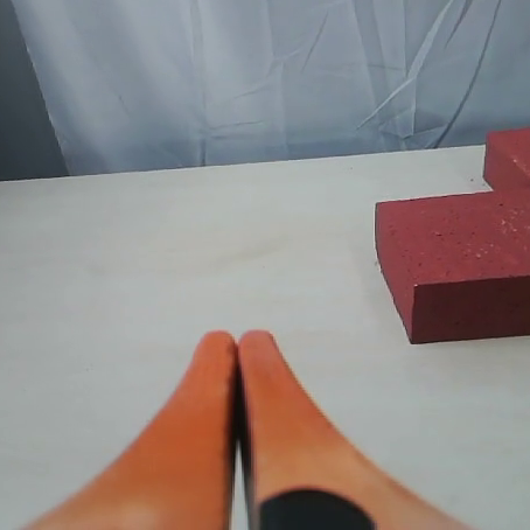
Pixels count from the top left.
* **end effector tip to the brick @ x=493, y=264 distance:** 31 cm
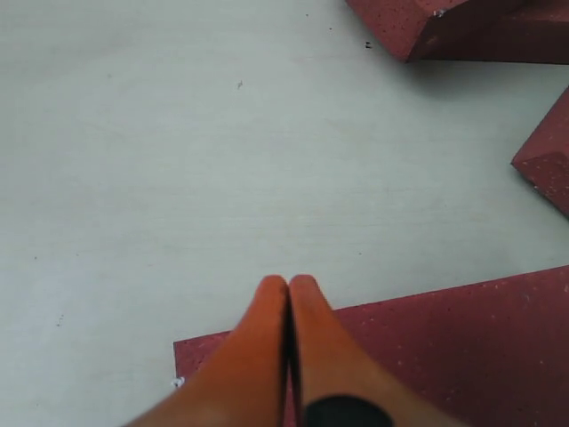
* **end effector tip to the brick @ x=542, y=160 distance:** 26 cm
